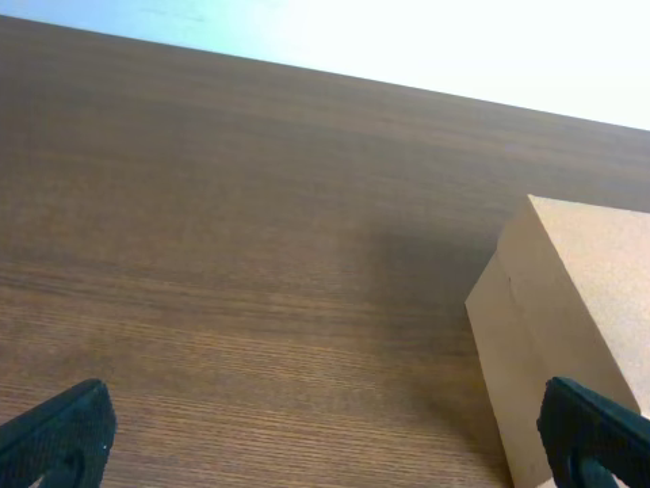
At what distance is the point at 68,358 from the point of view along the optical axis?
0.808 ft

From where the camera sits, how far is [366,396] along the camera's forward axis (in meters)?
0.257

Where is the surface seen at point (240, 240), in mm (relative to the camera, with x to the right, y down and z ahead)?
(-64, -2, 334)

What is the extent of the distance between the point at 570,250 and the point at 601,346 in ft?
0.187

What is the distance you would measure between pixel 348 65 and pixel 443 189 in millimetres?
253

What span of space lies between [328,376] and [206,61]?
0.445 m

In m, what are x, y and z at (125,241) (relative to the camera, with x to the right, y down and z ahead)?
(-0.142, -0.001, 0.314)

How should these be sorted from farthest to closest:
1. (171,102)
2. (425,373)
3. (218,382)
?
1. (171,102)
2. (425,373)
3. (218,382)

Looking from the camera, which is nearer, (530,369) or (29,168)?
(530,369)

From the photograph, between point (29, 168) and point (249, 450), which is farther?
point (29, 168)

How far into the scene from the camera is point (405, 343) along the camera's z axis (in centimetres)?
28.9

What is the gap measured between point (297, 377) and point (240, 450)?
52mm

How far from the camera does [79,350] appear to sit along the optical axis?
0.822 feet

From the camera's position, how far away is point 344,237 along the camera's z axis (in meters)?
0.355

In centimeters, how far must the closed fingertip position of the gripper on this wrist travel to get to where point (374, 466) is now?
15.9

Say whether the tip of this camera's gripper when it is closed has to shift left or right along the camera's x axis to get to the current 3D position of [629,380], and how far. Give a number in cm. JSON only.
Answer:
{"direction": "right", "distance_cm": 11.6}

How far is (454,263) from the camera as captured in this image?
353 mm

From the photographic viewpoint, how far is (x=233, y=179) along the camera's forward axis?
0.386 meters

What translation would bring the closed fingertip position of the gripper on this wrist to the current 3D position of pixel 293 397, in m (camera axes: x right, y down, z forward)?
(-0.019, 0.053, 0.155)

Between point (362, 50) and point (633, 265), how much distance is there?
45.1 centimetres

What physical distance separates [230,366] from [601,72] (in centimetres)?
60.7

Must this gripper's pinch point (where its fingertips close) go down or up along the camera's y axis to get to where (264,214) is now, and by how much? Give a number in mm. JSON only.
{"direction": "up", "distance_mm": 58}

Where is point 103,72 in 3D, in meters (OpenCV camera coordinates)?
(-0.244, -0.189, 0.486)

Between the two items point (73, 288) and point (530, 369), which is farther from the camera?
point (73, 288)

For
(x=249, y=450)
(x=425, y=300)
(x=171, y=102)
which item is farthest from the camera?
(x=171, y=102)

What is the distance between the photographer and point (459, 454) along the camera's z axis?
240 millimetres

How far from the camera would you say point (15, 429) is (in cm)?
7.1
